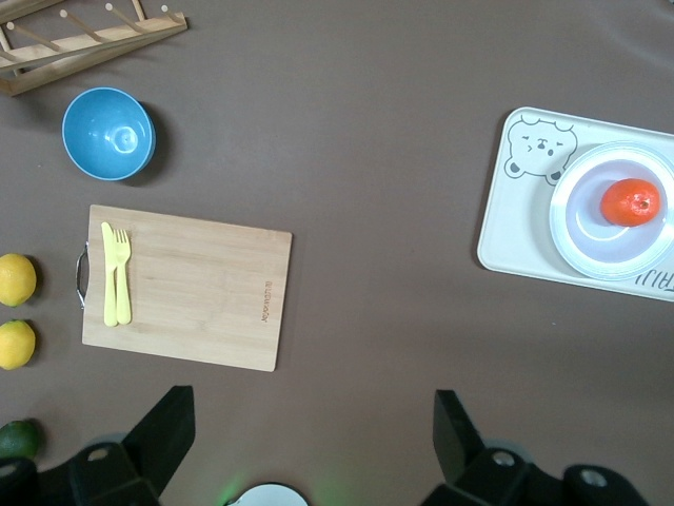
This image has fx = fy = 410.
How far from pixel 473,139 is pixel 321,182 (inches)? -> Approximately 10.1 inches.
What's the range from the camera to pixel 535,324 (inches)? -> Approximately 27.5 inches.
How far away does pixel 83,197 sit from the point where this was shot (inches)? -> Approximately 26.4 inches.
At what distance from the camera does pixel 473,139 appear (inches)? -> Approximately 26.0 inches.
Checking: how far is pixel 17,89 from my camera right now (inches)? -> Approximately 24.9 inches.
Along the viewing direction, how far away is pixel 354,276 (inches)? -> Approximately 27.1 inches.
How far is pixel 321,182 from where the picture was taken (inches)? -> Approximately 26.3 inches.
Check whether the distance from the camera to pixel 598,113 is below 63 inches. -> Yes.
